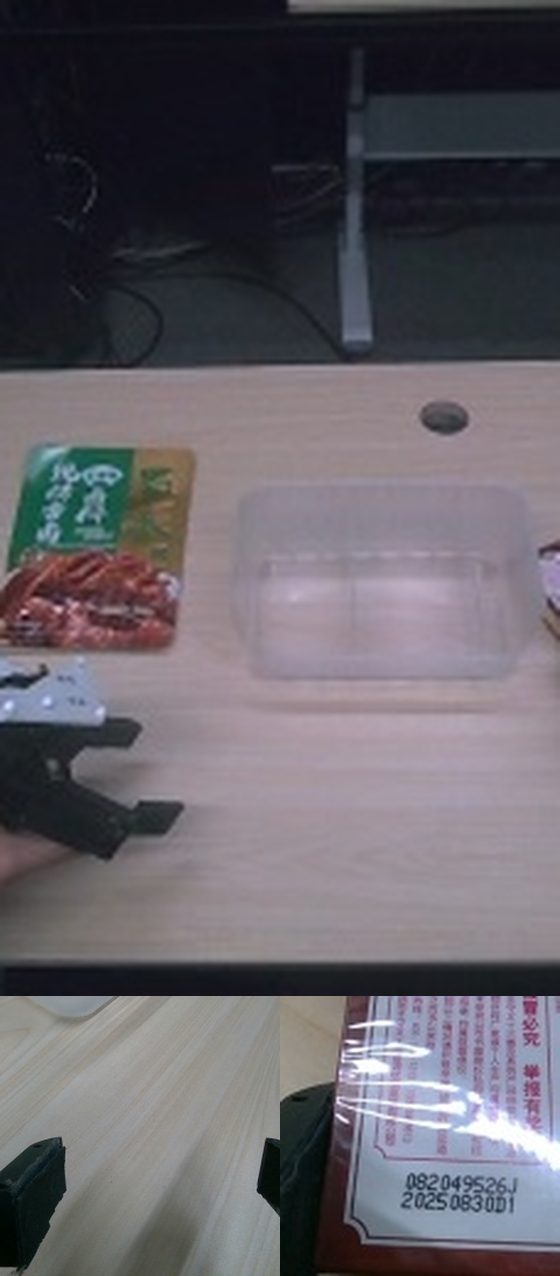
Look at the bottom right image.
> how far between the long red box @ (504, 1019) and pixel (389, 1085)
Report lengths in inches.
0.8 inches
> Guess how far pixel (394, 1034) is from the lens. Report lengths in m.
0.085 metres
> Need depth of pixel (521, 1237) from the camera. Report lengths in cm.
7.4 centimetres
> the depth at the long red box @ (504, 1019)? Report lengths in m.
0.083 metres
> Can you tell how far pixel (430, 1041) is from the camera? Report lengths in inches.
3.3 inches
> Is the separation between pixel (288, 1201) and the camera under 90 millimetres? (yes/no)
Yes
